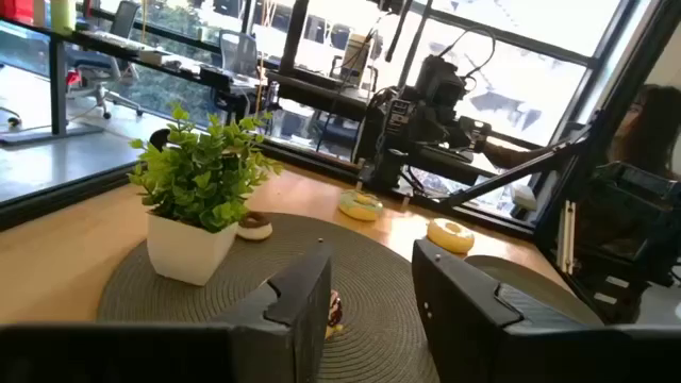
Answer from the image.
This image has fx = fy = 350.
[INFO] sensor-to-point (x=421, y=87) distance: 24.7 inches.
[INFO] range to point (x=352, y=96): 44.5 inches.
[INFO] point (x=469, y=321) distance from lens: 2.7 inches.
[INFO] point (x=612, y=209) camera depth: 29.9 inches.
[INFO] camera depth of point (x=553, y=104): 112.4 inches.
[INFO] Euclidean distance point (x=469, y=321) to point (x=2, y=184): 93.1 inches.
